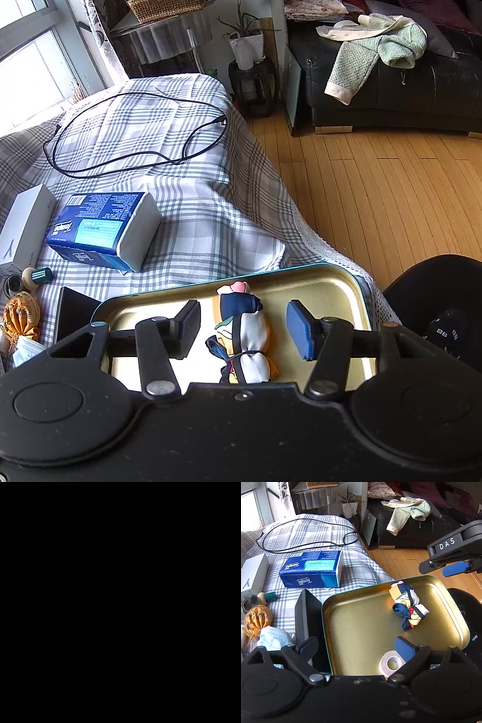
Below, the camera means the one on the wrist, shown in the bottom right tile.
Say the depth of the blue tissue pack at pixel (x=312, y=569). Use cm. It's 31.1 centimeters away.
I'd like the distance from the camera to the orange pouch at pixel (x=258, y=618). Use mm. I'd say 254 millimeters.
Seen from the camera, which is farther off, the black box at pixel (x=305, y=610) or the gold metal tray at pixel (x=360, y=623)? The gold metal tray is the more distant one.
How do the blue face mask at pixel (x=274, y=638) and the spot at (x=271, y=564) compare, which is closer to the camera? The blue face mask at pixel (x=274, y=638) is the nearer one.
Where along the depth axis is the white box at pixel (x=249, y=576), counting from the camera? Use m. Estimated at 0.314 meters.
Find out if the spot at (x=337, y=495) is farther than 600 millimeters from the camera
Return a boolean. True
